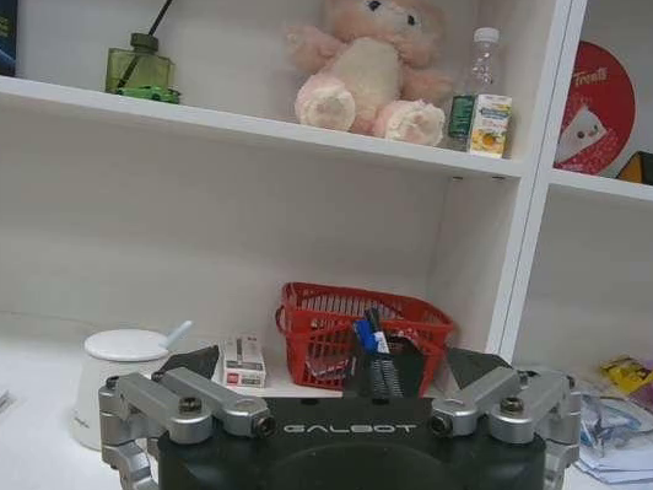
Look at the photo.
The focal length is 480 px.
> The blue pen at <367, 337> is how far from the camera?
Maybe 0.567 m.
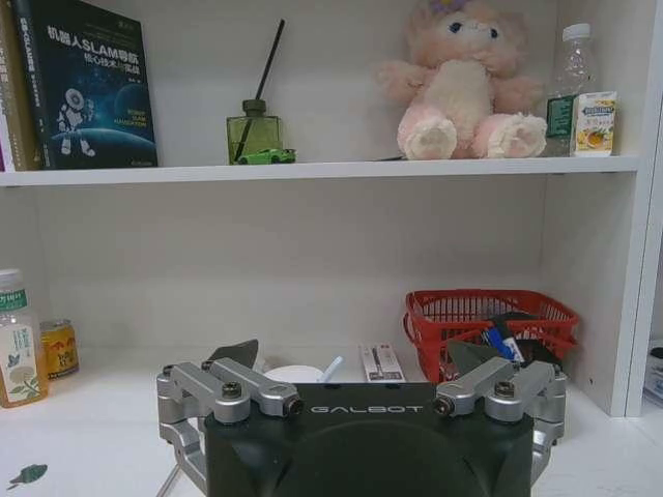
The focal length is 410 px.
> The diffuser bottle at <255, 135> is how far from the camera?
Maybe 0.696 m.
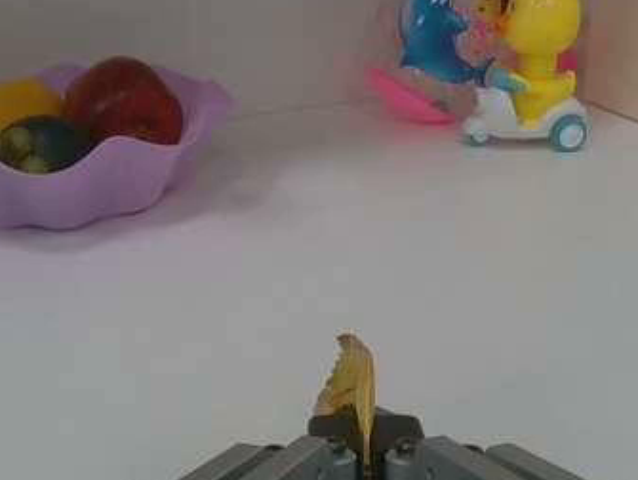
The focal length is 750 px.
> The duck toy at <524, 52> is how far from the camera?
Maybe 0.523 m.
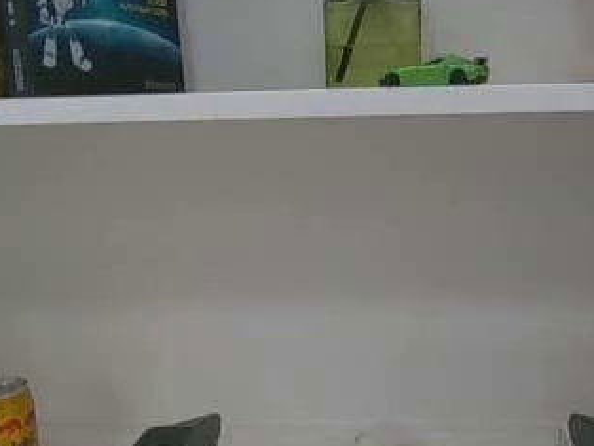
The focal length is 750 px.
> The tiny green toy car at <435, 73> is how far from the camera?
Maybe 0.500 m.
